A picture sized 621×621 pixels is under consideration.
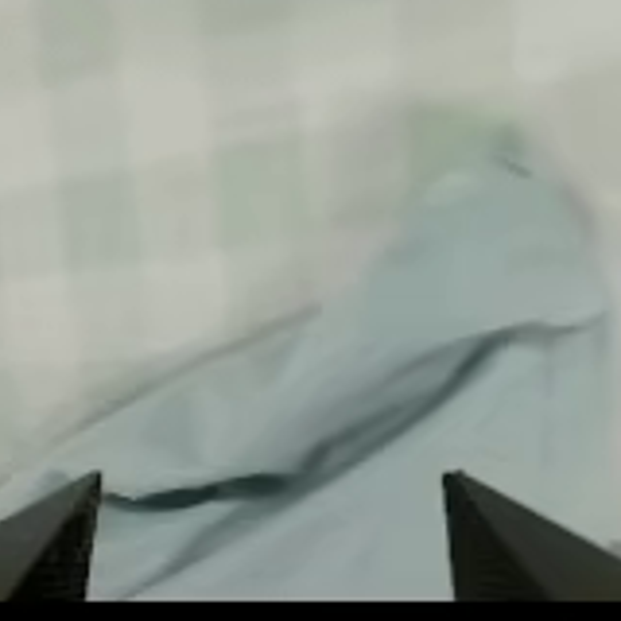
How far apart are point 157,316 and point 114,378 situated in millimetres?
38

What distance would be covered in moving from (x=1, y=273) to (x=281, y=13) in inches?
6.98

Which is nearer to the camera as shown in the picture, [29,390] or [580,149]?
[580,149]

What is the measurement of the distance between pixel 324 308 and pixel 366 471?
6.5 cm

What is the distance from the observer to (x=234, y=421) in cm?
36.4

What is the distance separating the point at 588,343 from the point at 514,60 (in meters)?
0.097

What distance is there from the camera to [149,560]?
39.2cm

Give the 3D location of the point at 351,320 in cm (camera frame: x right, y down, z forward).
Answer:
(1.5, 0.4, 33.7)

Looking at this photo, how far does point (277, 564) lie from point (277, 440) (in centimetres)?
5.4

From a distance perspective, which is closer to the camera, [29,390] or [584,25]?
[584,25]

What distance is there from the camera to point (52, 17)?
36.7 cm

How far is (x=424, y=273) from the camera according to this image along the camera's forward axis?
32.3 centimetres

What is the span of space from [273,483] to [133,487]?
0.225 feet

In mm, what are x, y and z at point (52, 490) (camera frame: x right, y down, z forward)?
(-120, 84, 407)

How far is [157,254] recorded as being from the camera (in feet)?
1.203

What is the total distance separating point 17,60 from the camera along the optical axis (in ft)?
1.239

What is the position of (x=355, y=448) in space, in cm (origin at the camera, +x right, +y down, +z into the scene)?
(1.7, 5.4, 34.6)

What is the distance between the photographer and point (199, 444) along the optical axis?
373 mm

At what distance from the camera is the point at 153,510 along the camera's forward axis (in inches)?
15.23

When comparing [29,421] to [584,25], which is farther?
[29,421]

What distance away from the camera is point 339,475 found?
13.75 inches
